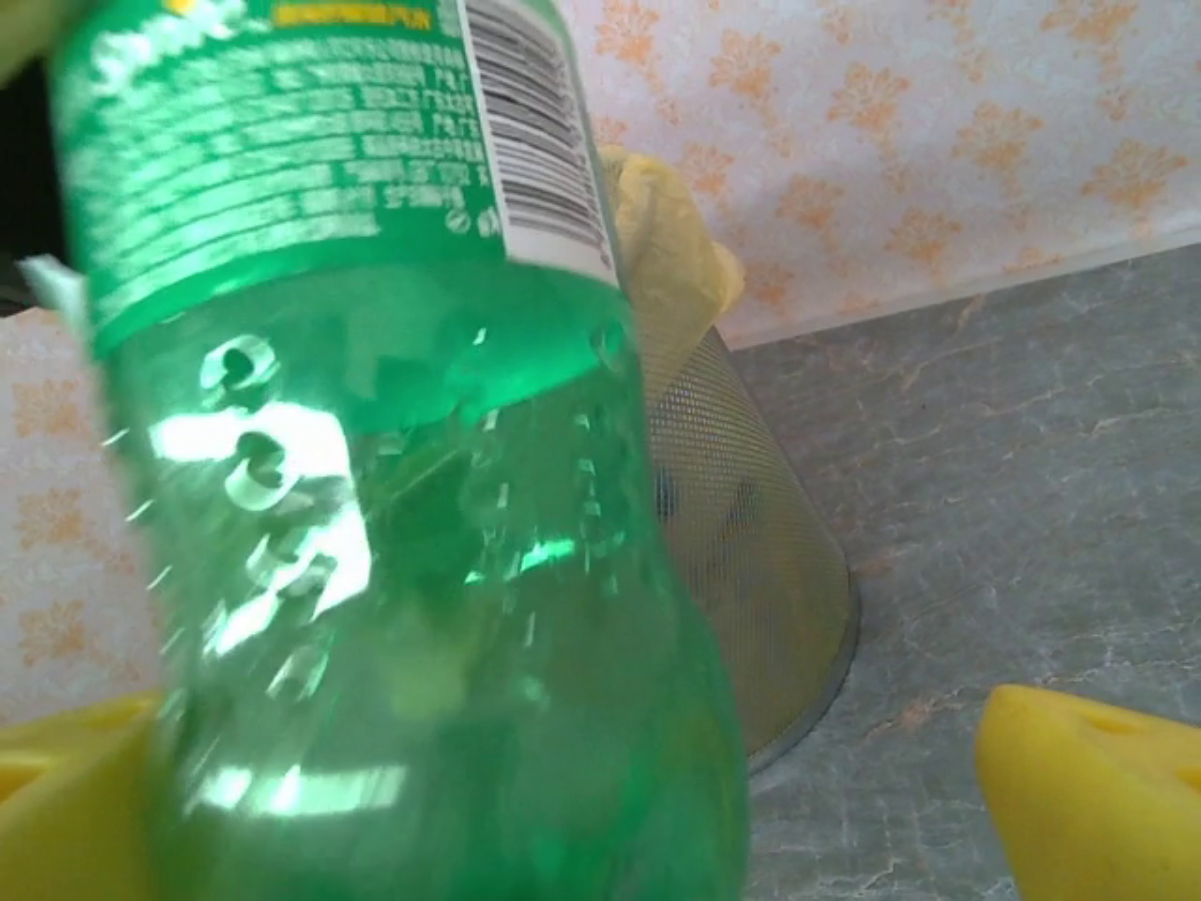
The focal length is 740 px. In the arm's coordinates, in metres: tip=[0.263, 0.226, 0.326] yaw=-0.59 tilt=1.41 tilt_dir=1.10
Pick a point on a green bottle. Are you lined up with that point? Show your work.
Green bottle: at (376, 526)
Where the gripper would land if lowered vertically: (611, 720)
Gap right in the image ≈ 0.005 m (measured parallel to the ground, though from here the point appears left of the landing spot)
Gap up in the image ≈ -0.005 m (measured parallel to the ground, though from here the point appears above the landing spot)
Image right, in the arm's axes = (cos(yaw), sin(yaw)) = (cos(-0.59), sin(-0.59)) = (0.831, -0.556)
Image up, in the arm's axes = (-sin(yaw), cos(yaw)) = (0.556, 0.831)
Move = gap right × image right + gap up × image up = 0.005 × (0.831, -0.556) + (-0.005) × (0.556, 0.831) = (0.001, -0.007) m
Goal = tip + move = (0.263, 0.226) + (0.001, -0.007) = (0.264, 0.219) m
Distance to move = √(0.001² + (-0.007)²) = 0.007 m
Lined up (within 0.02 m)? 0.007 < 0.02, so yes
